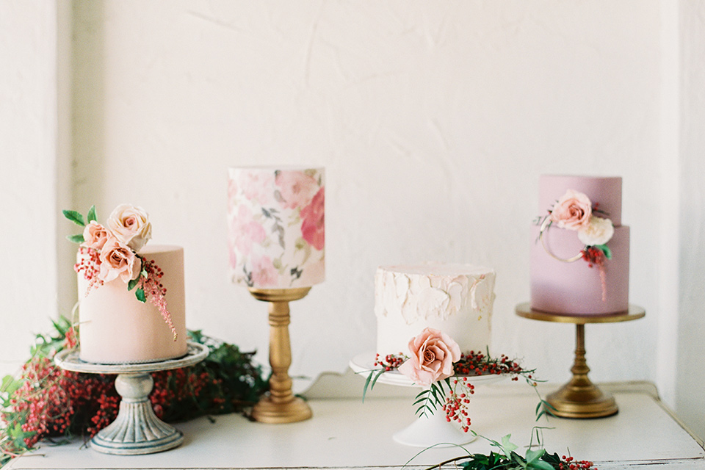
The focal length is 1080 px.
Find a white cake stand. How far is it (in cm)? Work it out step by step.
Position in the image: (133, 404)
Edge pixels: (117, 364), (153, 452)
Apparent size = √((153 − 117)² + (452 − 364)²) = 95 px
Real size ≈ 13.6 cm
Distance from the camera = focal length × real size / apparent size = 1080 × 13.6 / 95 = 154.6 cm
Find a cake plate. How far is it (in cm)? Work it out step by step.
Position in the image: (421, 424)
Edge pixels: (351, 360), (468, 442)
Apparent size = √((468 − 351)² + (442 − 360)²) = 143 px
Real size ≈ 20.8 cm
Distance from the camera = focal length × real size / apparent size = 1080 × 20.8 / 143 = 157.1 cm
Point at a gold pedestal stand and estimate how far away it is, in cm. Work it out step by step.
Position in the image: (280, 360)
Edge pixels: (279, 288), (280, 422)
Apparent size = √((280 − 279)² + (422 − 288)²) = 134 px
Real size ≈ 20.8 cm
Distance from the camera = focal length × real size / apparent size = 1080 × 20.8 / 134 = 167.6 cm
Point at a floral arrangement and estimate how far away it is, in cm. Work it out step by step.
Position in the image: (446, 374)
Edge pixels: (374, 364), (549, 405)
Apparent size = √((549 − 374)² + (405 − 364)²) = 180 px
Real size ≈ 24.6 cm
Distance from the camera = focal length × real size / apparent size = 1080 × 24.6 / 180 = 147.6 cm
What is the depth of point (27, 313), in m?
1.791
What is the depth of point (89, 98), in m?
1.836
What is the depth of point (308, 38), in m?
1.817
